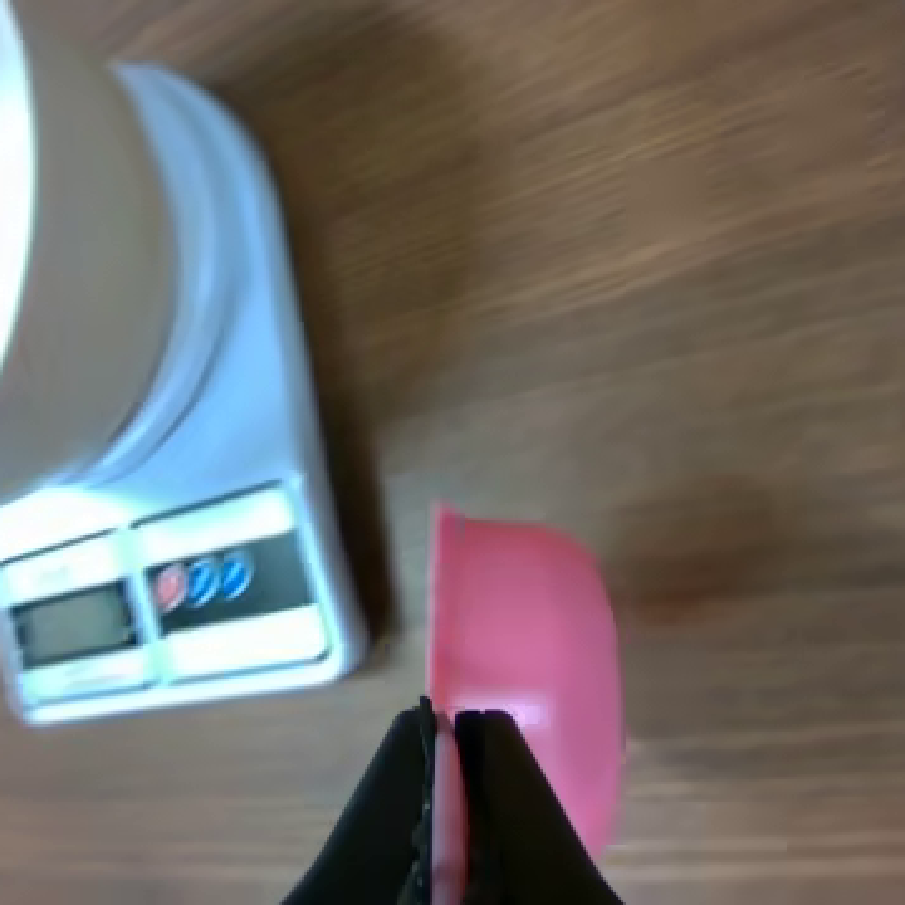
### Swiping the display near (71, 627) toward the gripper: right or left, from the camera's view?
right

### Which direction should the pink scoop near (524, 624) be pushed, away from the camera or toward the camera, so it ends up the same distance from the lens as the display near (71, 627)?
away from the camera

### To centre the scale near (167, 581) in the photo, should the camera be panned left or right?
left

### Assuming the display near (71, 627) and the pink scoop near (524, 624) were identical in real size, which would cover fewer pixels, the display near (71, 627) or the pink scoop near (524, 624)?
the display

